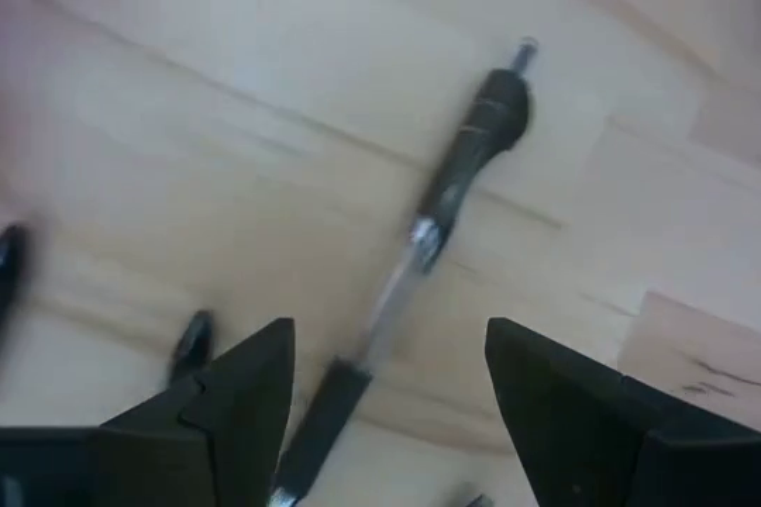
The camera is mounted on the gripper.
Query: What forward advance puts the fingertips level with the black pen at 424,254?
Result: Looks like 0.7 inches.
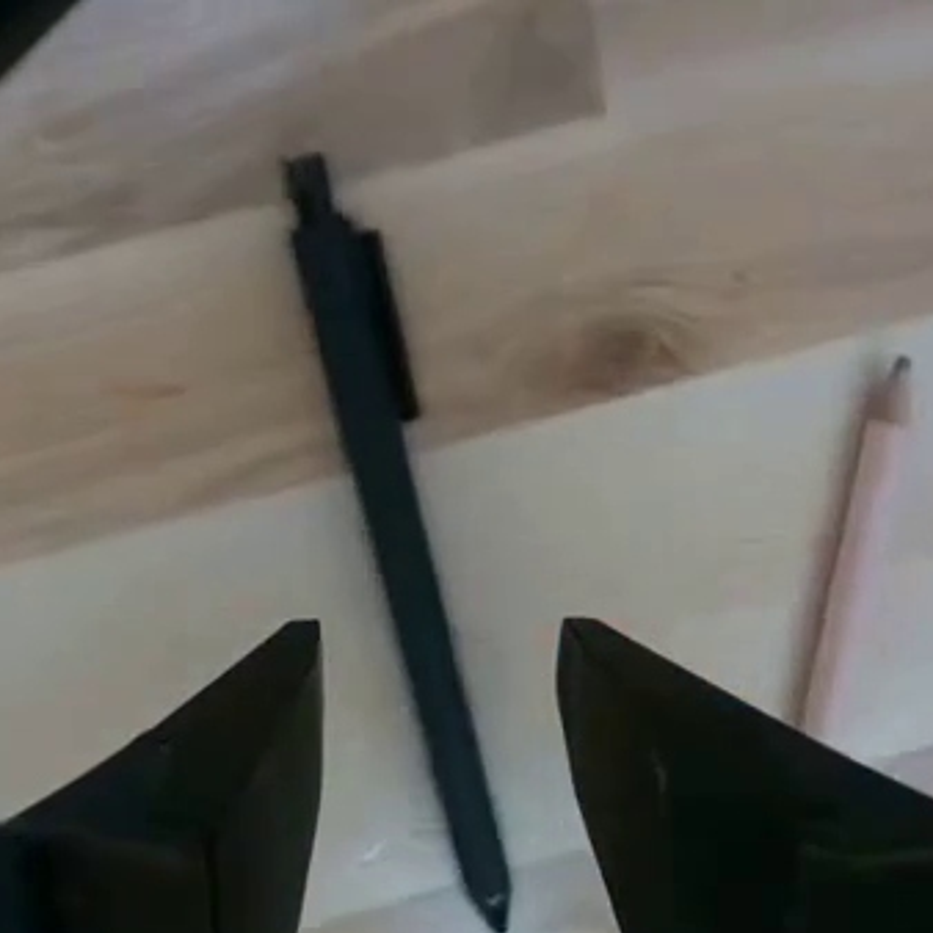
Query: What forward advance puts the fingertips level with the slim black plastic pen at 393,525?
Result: Looks like 1.7 inches.
